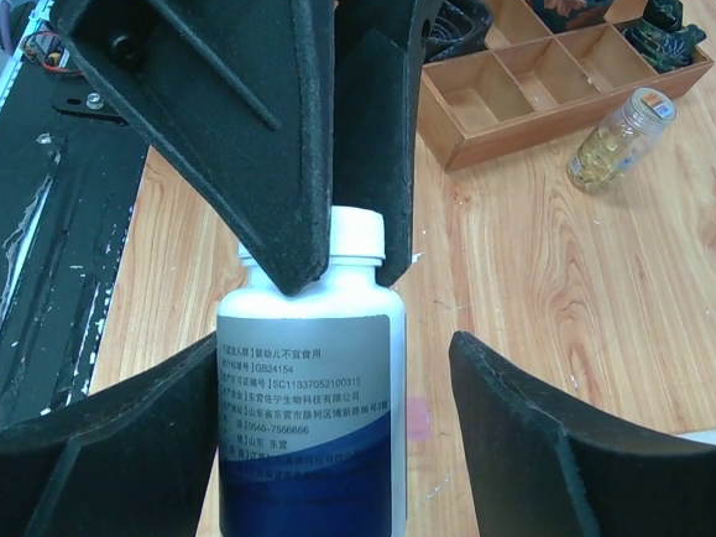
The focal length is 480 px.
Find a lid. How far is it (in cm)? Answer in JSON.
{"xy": [356, 228], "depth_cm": 11.6}
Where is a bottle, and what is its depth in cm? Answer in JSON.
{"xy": [312, 400], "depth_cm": 10.5}
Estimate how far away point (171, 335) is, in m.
0.336
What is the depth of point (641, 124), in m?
0.400
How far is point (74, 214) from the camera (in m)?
0.362
